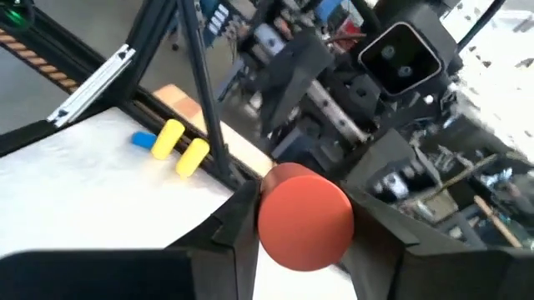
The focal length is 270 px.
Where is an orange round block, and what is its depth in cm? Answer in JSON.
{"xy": [306, 216], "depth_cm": 8.1}
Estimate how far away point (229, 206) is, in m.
0.080
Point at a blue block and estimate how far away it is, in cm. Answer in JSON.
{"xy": [143, 138], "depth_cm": 42.2}
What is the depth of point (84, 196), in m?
0.319
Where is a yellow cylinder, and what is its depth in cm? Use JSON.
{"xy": [171, 132], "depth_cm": 41.7}
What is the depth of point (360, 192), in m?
0.091
